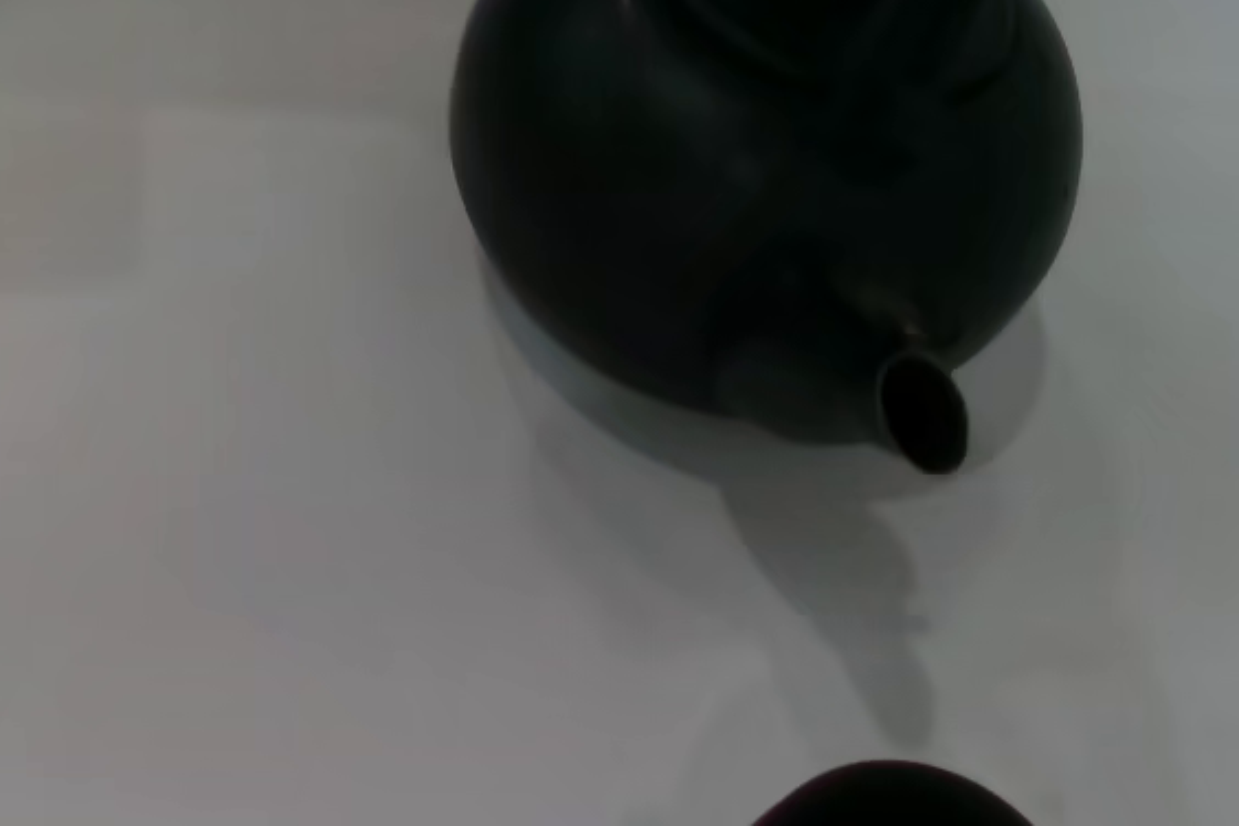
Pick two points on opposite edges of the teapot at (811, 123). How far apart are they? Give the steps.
Physical size ≈ 12.9 cm
Edges: (451, 123), (1079, 123)
Apparent size = 1079 − 451 = 628 px
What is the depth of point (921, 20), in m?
0.225
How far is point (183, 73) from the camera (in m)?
0.334
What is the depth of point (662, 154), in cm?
24.4
